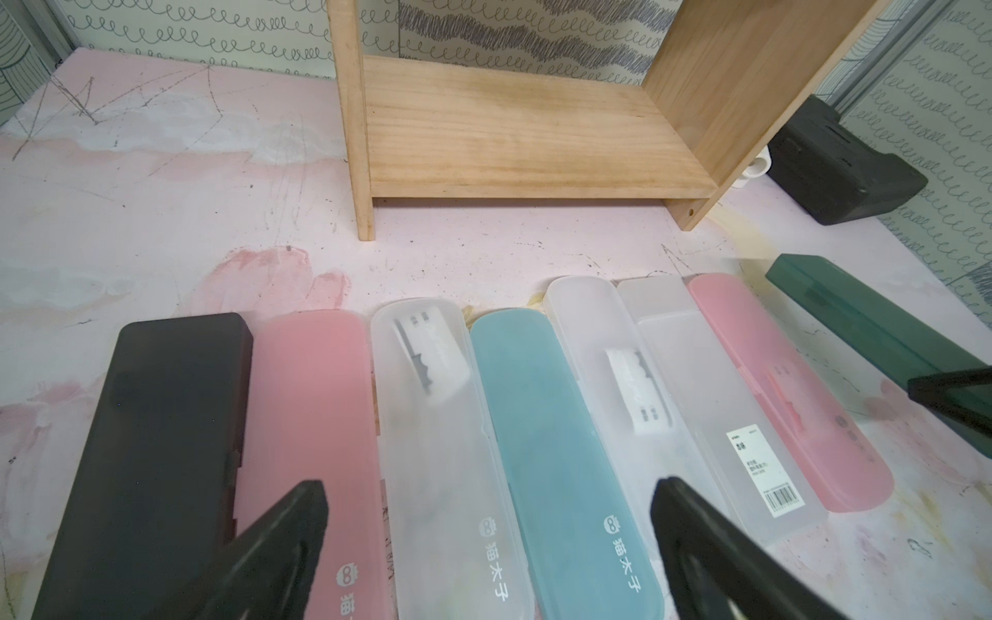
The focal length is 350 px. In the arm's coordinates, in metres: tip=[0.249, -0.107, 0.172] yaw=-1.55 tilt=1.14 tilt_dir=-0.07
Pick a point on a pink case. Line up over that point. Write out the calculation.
Pink case: at (842, 463)
Going straight down, the gripper lands at: (447, 548)
Offset right in the image ≈ 0.324 m
Offset up in the image ≈ 0.056 m
Image right, in the arm's axes = (cos(yaw), sin(yaw)) = (cos(-1.55), sin(-1.55)) = (0.021, -1.000)
Image up, in the arm's axes = (-sin(yaw), cos(yaw)) = (1.000, 0.021)
Move = offset right × image right + offset up × image up = 0.324 × (0.021, -1.000) + 0.056 × (1.000, 0.021) = (0.063, -0.323) m
Goal = tip + move = (0.249, -0.107) + (0.063, -0.323) = (0.312, -0.430) m
Length of the move = √(0.063² + (-0.323)²) = 0.329 m
Lined up before the move (within 0.02 m)? 0.329 ≥ 0.02, so no
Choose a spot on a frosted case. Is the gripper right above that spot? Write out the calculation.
Frosted case: at (460, 560)
Going straight down, the gripper lands at: (447, 548)
Offset right in the image ≈ 0.007 m
Offset up in the image ≈ -0.006 m
Image right, in the arm's axes = (cos(yaw), sin(yaw)) = (cos(-1.55), sin(-1.55)) = (0.021, -1.000)
Image up, in the arm's axes = (-sin(yaw), cos(yaw)) = (1.000, 0.021)
Move = offset right × image right + offset up × image up = 0.007 × (0.021, -1.000) + (-0.006) × (1.000, 0.021) = (-0.006, -0.007) m
Goal = tip + move = (0.249, -0.107) + (-0.006, -0.007) = (0.243, -0.114) m
Length of the move = √((-0.006)² + (-0.007)²) = 0.009 m
Lined up (within 0.02 m)? 0.009 < 0.02, so yes
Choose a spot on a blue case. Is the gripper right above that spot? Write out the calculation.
Blue case: at (594, 579)
Going straight down, the gripper lands at: (447, 548)
Offset right in the image ≈ 0.089 m
Offset up in the image ≈ -0.015 m
Image right, in the arm's axes = (cos(yaw), sin(yaw)) = (cos(-1.55), sin(-1.55)) = (0.021, -1.000)
Image up, in the arm's axes = (-sin(yaw), cos(yaw)) = (1.000, 0.021)
Move = offset right × image right + offset up × image up = 0.089 × (0.021, -1.000) + (-0.015) × (1.000, 0.021) = (-0.013, -0.089) m
Goal = tip + move = (0.249, -0.107) + (-0.013, -0.089) = (0.236, -0.196) m
Length of the move = √((-0.013)² + (-0.089)²) = 0.090 m
Lined up (within 0.02 m)? 0.090 ≥ 0.02, so no
